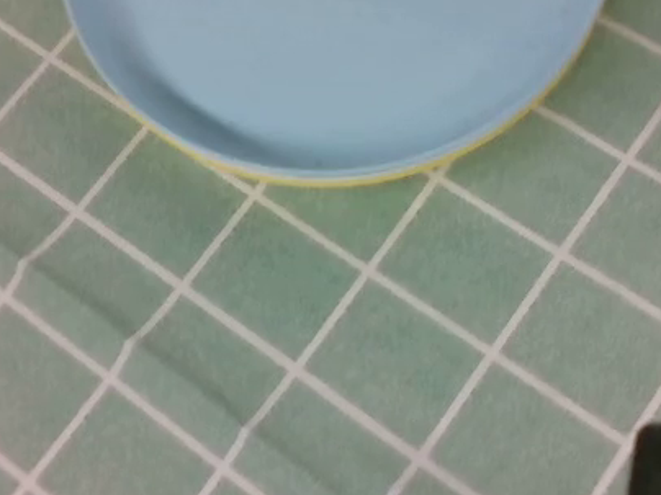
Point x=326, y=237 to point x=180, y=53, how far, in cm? 8.8 cm
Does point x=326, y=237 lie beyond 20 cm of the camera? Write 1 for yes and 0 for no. 1
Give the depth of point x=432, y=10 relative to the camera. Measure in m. 0.352 m
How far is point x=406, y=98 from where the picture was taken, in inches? 13.5 in
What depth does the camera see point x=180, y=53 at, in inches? 14.0 in
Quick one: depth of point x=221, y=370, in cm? 32.3 cm
